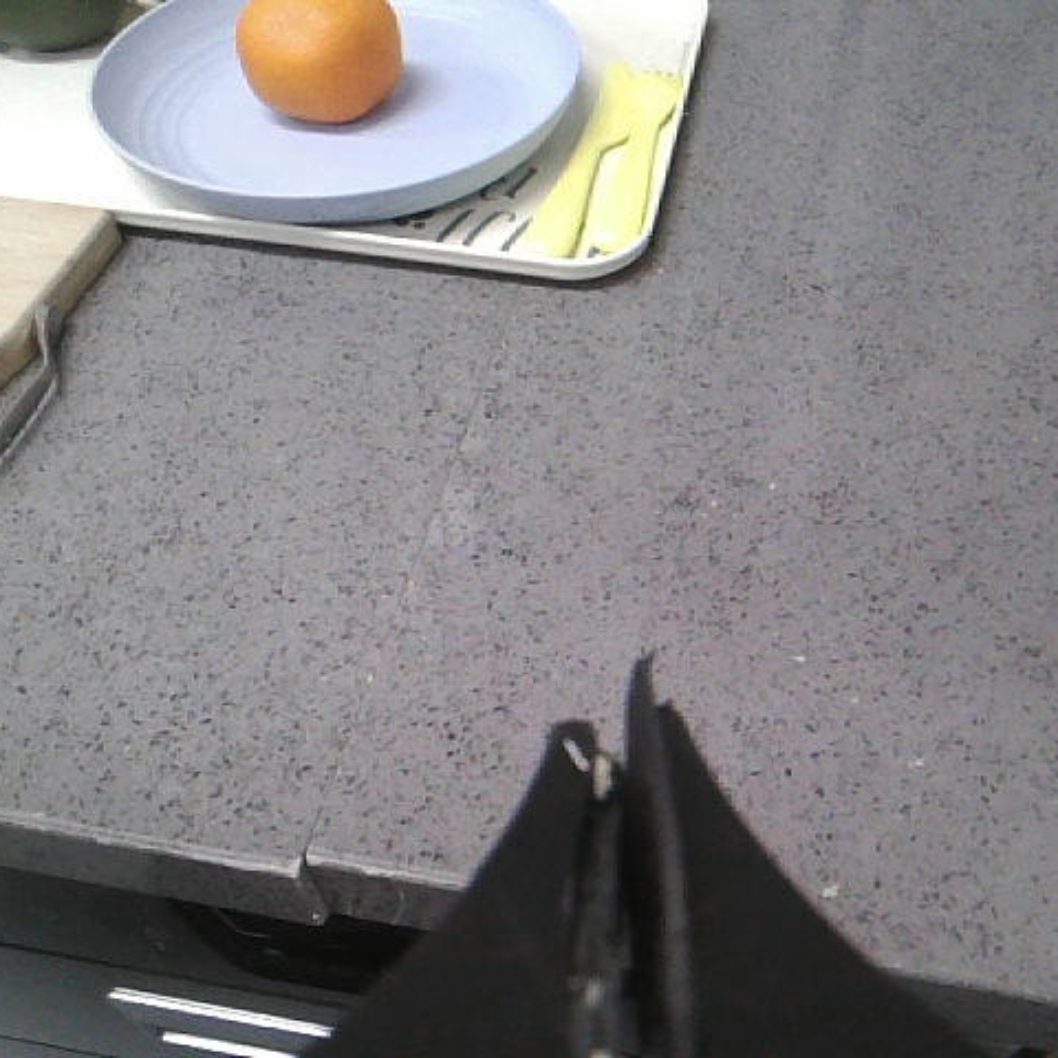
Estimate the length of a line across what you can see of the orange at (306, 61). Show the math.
True span ≈ 7.2 cm
Edge pixels: (241, 61), (402, 61)
Span in the image = 402 - 241 = 161 px
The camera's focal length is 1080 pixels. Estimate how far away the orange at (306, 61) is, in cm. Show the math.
Distance = focal length × true span / span in the image = 1080 × 7.2 / 161 = 48.3 cm
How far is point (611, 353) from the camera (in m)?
0.425
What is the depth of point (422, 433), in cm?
39.6
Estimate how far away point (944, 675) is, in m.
0.332
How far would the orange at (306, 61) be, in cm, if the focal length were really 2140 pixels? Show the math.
Distance = focal length × true span / span in the image = 2140 × 7.2 / 161 = 95.7 cm
